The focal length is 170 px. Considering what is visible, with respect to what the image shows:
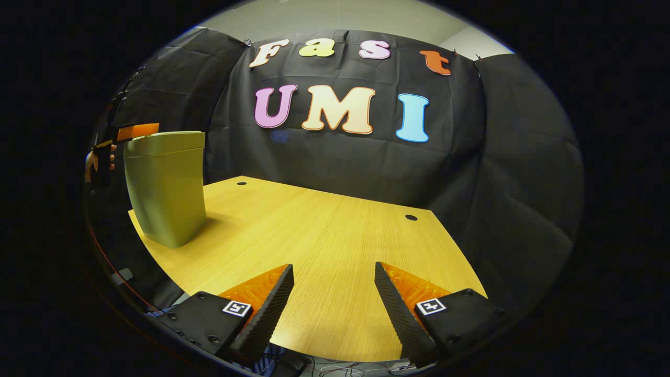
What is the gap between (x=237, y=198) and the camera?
0.651 m

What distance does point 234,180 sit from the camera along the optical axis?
91.9 cm

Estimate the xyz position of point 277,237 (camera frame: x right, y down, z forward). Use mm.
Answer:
(-132, 96, 427)

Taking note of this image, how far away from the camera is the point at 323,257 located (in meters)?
0.371

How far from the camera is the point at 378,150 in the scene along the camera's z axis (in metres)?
0.773

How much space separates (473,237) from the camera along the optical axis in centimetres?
70.0

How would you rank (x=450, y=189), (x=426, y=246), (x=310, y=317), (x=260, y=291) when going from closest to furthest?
(x=260, y=291)
(x=310, y=317)
(x=426, y=246)
(x=450, y=189)

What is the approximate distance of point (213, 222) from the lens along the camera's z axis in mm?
435

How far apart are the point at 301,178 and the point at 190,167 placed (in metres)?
0.662

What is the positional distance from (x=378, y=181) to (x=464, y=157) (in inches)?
19.77

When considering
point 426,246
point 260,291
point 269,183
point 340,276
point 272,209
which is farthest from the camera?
point 269,183

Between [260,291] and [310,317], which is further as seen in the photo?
[310,317]

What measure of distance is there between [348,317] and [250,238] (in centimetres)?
31.2

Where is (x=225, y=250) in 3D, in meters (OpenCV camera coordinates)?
(-0.238, 0.119, 0.332)

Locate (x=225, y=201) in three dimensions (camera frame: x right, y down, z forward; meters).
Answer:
(-0.411, -0.013, 0.603)

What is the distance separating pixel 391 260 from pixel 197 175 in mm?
542

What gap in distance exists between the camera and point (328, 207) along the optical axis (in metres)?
0.685

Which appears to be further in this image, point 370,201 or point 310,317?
point 370,201

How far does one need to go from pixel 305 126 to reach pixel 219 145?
27.19 inches

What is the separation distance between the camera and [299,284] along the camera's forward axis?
280 mm

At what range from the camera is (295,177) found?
937mm

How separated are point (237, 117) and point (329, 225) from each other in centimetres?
105.4

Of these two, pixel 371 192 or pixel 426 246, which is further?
pixel 371 192
